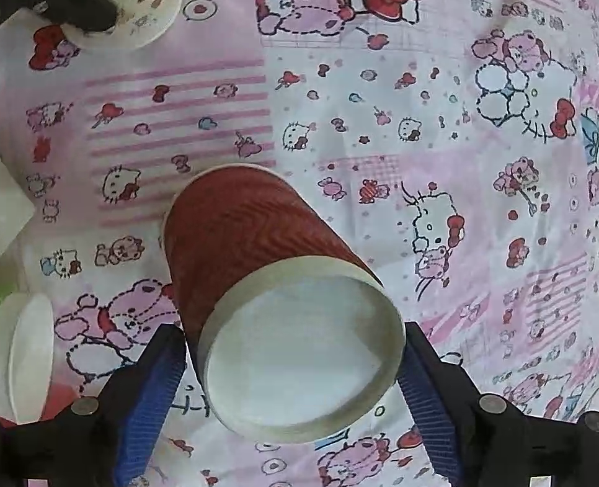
point [33, 48] z distance from camera:
15 cm
pixel of the pink Hello Kitty sheet:
[428, 99]
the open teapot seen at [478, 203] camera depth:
Not in view
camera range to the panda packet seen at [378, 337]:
Not visible
deeper of point [109, 406] and point [463, 308]:
Point [463, 308]
